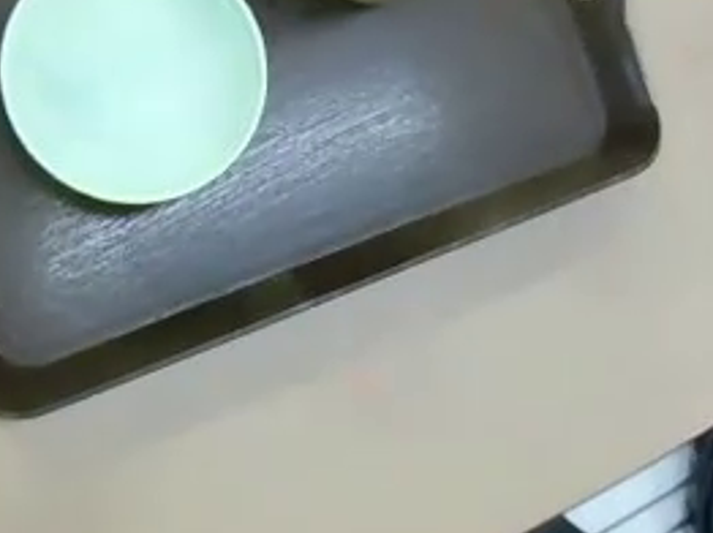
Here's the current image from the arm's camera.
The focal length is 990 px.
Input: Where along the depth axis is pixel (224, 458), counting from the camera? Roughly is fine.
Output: 18 in
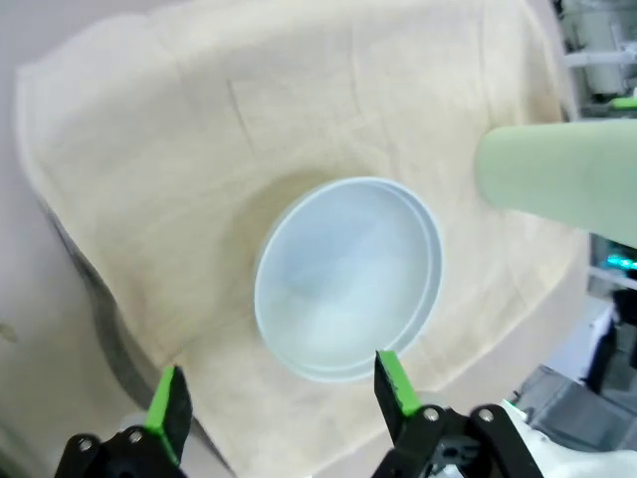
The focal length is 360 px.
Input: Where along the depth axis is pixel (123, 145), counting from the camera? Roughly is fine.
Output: 6 in
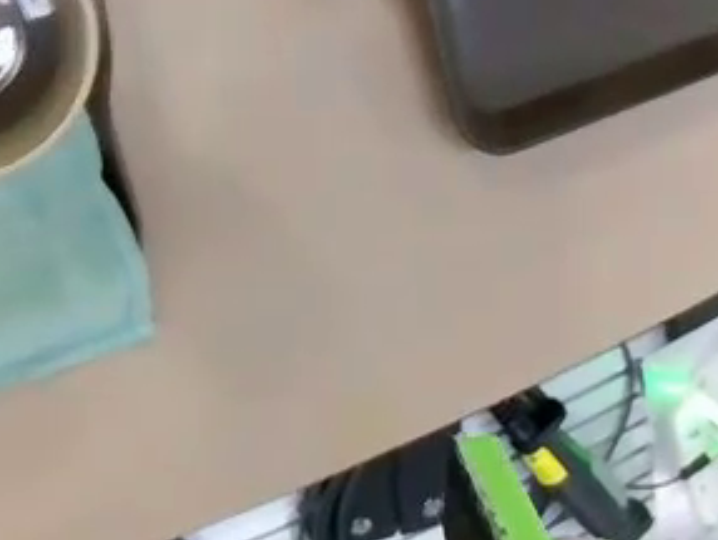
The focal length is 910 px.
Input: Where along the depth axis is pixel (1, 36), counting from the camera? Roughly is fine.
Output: 16 in
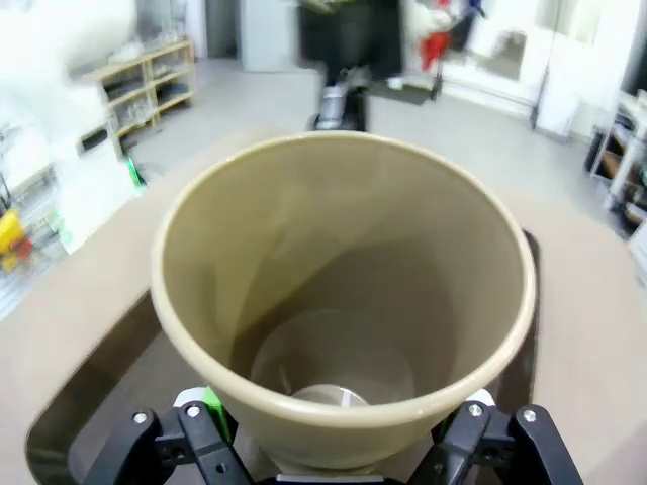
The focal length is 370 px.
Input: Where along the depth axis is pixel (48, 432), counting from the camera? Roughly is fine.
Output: 7 in
